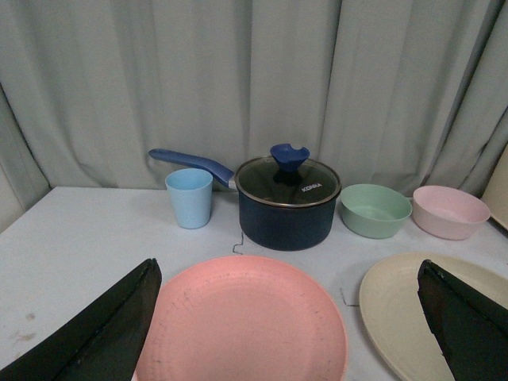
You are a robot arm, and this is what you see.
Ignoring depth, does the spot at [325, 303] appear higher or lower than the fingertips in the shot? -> In the shot, the spot at [325, 303] appears lower than the fingertips.
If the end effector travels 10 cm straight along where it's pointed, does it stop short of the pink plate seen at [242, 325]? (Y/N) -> Y
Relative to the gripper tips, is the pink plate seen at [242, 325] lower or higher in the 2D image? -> In the 2D image, the pink plate seen at [242, 325] appears lower than the gripper tips.
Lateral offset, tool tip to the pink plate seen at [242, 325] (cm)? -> For the pink plate seen at [242, 325]: 2.2 cm to the left.
